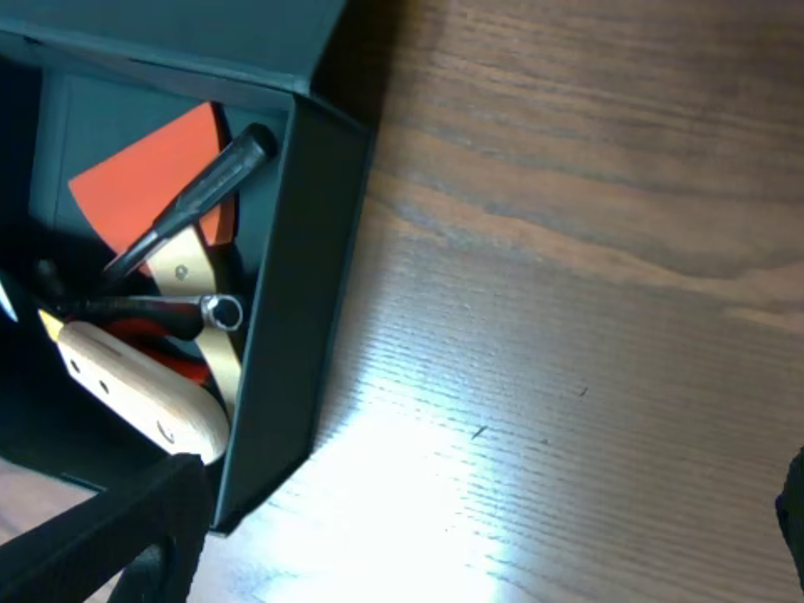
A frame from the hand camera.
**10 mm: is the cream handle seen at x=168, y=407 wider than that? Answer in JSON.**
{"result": true}

